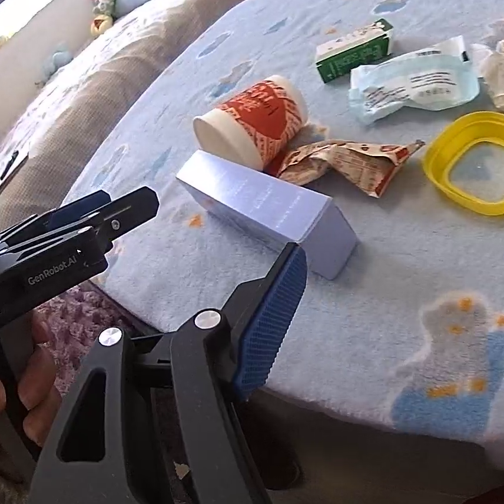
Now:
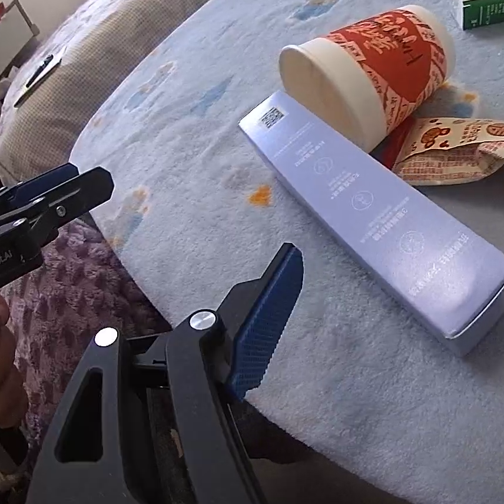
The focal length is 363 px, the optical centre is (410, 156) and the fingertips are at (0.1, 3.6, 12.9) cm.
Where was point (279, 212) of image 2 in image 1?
[208, 228]
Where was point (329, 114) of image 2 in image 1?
[232, 157]
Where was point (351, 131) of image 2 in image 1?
[246, 165]
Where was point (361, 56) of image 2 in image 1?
[237, 115]
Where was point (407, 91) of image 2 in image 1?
[271, 132]
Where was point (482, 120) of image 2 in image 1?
[320, 141]
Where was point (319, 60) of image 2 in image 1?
[214, 123]
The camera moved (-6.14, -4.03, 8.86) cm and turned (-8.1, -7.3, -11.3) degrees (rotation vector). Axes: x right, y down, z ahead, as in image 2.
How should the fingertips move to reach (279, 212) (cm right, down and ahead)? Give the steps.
Match in image 1: (208, 228)
Lens distortion: large, but it mostly cancels out here
Without the rotation = (208, 228) rotated by (8.1, 7.3, 11.3) degrees = (262, 140)
Disparity in y = 140 - 212 = -72 px
Pixels from centre = 140 - 156 = -16 px
Depth = (focal length * move down - pixels from centre * move ahead) / disparity = (363 * (-4.03) - (-16) * 8.86) / (-72) = (-1462.89 - (-141.76)) / (-72) = -1321.13 / (-72) = 18.3 cm
Right of the camera ≈ -6.9 cm
Down from the camera ≈ 3.0 cm
Offset = (right, down, depth) - fingertips = (-6.9, 3.0, 18.3) - (0.1, 3.6, 12.9) = (-7.0, -0.6, 5.4) cm
Between the fingers? no
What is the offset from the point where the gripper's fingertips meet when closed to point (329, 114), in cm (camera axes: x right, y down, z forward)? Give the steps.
Match in image 1: (232, 157)
Lens distortion: too large to triangulate
Depth ≈ 16.8 cm
Right of the camera = (x - centre x) * depth / focal length = (329 - 410) * 16.8 / 363 = -3.7 cm
Down from the camera = (y - centre y) * depth / focal length = (114 - 156) * 16.8 / 363 = -1.9 cm
Offset = (right, down, depth) - fingertips = (-3.7, -1.9, 16.8) - (0.1, 3.6, 12.9) = (-3.8, -5.5, 3.9) cm
Between the fingers? no
